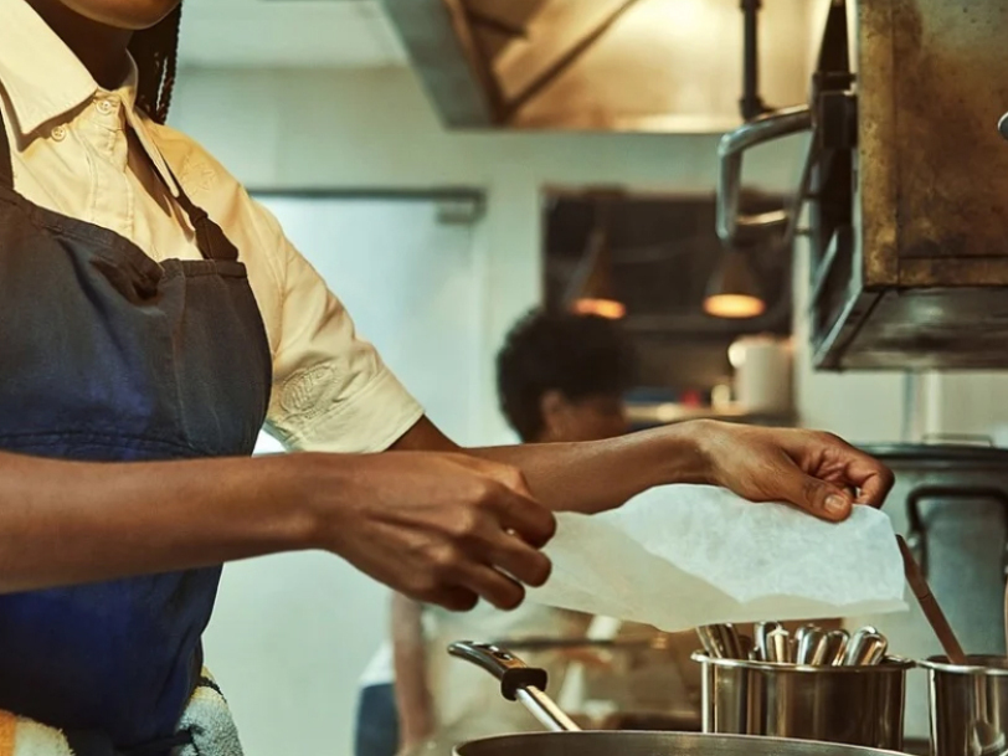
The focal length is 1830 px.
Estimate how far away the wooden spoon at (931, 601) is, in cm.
133.0
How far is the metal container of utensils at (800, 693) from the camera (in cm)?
149.7
